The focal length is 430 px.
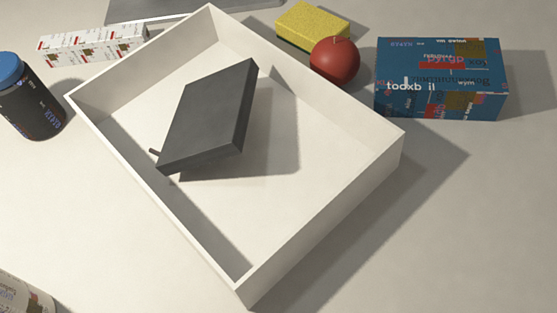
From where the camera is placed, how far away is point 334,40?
1.966 feet

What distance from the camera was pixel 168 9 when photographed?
0.787 m

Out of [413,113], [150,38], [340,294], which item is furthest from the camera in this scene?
[150,38]

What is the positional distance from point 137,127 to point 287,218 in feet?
0.907

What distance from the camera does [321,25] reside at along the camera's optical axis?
0.680 metres

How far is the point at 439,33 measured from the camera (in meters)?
0.687

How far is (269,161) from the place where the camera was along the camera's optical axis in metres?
0.585

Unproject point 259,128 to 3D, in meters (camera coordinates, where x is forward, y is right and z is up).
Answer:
(0.619, -0.027, 0.041)

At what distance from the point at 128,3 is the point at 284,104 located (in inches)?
15.68

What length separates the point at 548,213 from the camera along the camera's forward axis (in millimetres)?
502

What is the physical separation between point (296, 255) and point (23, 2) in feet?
2.581

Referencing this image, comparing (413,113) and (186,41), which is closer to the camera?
(413,113)

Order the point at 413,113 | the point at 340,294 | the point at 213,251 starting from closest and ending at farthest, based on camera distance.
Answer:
1. the point at 340,294
2. the point at 213,251
3. the point at 413,113

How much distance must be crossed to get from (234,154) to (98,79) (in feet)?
0.826

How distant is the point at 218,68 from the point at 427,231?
40.4 cm

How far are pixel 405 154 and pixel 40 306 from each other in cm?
47.0

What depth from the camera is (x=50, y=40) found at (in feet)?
2.386

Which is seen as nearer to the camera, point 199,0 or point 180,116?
point 180,116

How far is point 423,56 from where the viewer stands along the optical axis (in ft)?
1.912

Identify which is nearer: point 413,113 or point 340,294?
point 340,294

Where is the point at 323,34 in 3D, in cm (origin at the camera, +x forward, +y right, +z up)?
(66.7, 7.0, 18.9)

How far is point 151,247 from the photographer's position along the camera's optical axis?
0.537m

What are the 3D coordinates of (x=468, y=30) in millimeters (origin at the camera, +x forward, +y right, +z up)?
(685, 301, 201)
